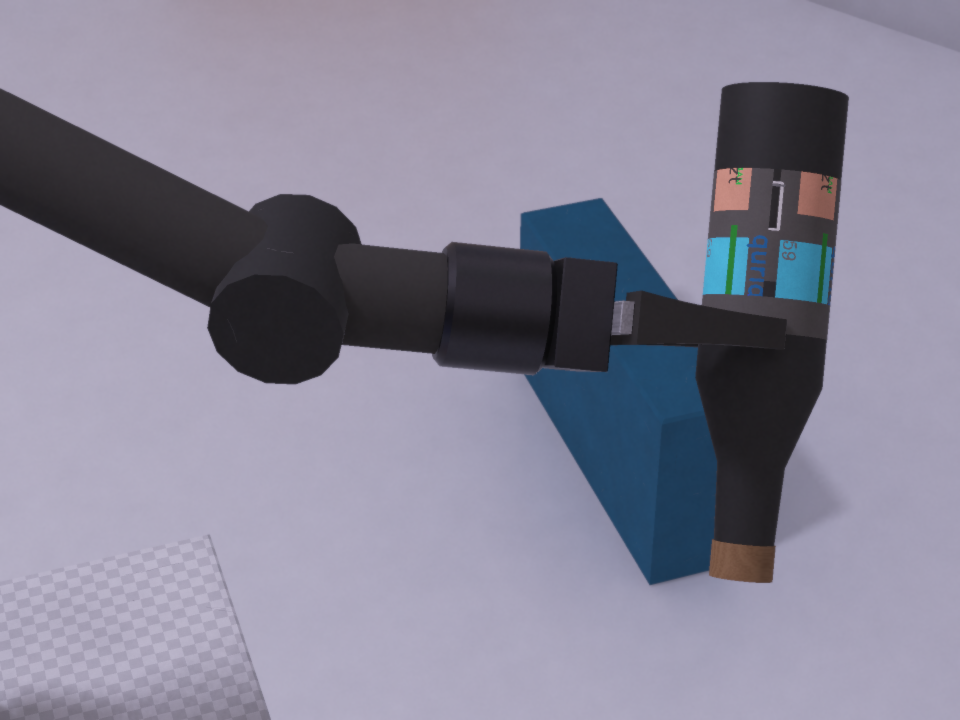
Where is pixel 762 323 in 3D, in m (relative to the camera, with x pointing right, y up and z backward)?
(0.127, 0.016, -0.813)

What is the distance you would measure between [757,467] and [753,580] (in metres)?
0.053

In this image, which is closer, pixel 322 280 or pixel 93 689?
pixel 322 280

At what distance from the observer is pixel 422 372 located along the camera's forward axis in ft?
8.350

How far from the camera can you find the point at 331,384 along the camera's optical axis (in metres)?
2.524

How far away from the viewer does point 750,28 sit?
3381 mm

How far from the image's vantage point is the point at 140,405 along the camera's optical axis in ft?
8.160

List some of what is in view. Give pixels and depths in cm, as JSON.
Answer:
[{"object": "bottle", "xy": [767, 278], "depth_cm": 82.9}]

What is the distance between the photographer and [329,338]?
799 mm

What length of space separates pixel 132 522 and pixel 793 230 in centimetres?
160.3

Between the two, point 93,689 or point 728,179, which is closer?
point 728,179

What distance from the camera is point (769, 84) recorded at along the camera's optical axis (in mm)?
833

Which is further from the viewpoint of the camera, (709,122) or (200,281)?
(709,122)

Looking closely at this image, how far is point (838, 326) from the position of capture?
263.1cm

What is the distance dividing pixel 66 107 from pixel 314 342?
247.2cm

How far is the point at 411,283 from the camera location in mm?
811

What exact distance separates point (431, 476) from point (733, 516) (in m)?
1.536

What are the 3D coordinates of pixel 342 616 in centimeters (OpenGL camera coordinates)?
(-16.4, -30.7, -216.5)
